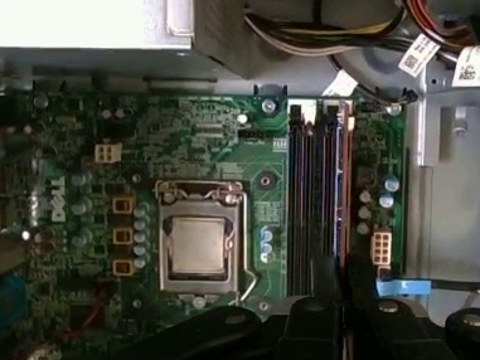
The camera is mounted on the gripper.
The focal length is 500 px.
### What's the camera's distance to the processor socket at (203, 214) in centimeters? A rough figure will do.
Roughly 29 cm.

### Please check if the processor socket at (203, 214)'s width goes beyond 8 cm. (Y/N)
N.

